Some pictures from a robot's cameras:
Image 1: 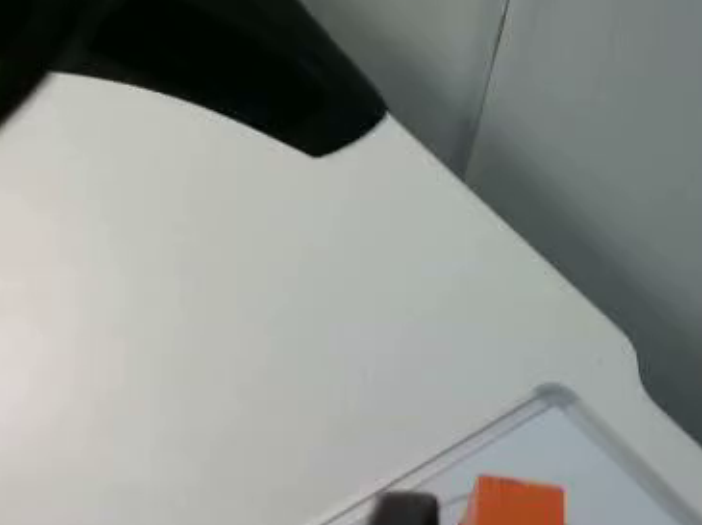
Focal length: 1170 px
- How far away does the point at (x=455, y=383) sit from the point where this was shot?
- 32.4 inches
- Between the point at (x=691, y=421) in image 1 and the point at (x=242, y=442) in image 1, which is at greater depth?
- the point at (x=691, y=421) in image 1
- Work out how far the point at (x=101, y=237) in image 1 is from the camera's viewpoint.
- 34.8 inches
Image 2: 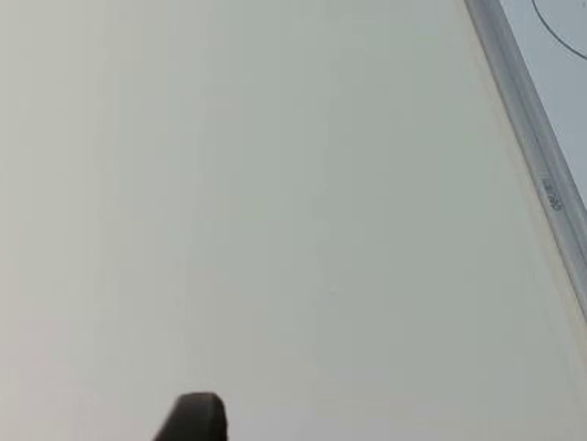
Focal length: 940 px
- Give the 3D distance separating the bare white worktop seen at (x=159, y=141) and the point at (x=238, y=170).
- 2.0 inches
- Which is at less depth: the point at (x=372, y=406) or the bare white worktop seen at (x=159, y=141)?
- the point at (x=372, y=406)
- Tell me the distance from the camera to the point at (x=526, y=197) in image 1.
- 38.8 inches
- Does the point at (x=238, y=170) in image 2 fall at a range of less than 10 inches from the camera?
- no
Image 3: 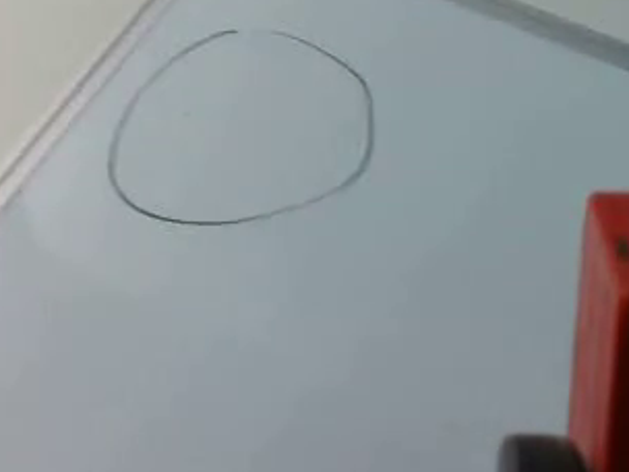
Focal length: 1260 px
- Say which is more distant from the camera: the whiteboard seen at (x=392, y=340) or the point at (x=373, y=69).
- the point at (x=373, y=69)
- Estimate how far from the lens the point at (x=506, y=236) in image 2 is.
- 19.1 inches
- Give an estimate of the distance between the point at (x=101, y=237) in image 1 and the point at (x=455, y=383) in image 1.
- 11.1 inches
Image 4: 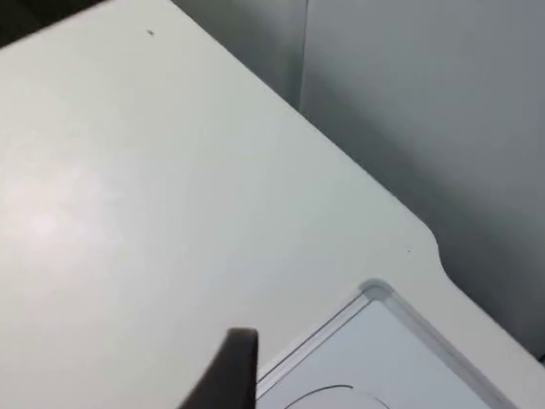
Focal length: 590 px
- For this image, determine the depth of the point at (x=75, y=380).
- 19.0 inches
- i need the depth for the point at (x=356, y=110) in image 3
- 25.4 inches
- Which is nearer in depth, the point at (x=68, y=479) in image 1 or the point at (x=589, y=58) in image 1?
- the point at (x=68, y=479) in image 1
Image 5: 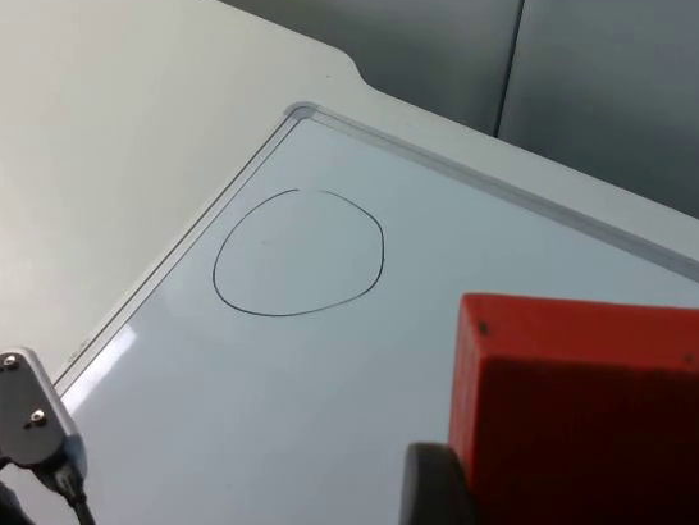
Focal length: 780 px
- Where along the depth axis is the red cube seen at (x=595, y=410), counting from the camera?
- 3.8 inches
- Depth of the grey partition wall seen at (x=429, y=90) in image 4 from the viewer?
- 21.6 inches
